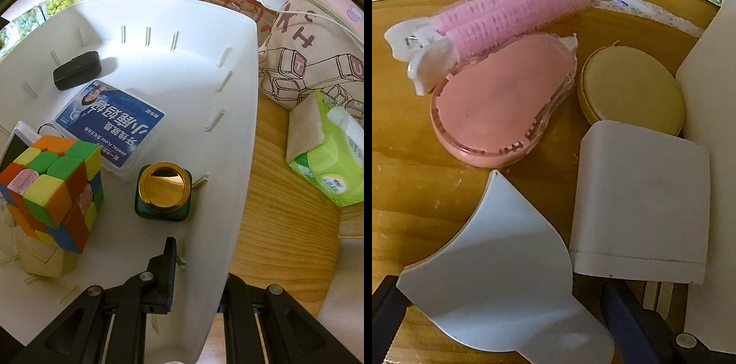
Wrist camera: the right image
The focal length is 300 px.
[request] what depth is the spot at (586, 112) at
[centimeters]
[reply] 12.8 cm
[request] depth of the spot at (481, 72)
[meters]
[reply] 0.117 m
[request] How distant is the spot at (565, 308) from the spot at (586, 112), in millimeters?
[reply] 81 mm
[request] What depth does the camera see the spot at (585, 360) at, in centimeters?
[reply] 10.0 cm
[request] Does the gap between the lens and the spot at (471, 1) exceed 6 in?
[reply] no
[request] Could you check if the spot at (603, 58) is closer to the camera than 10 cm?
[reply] no
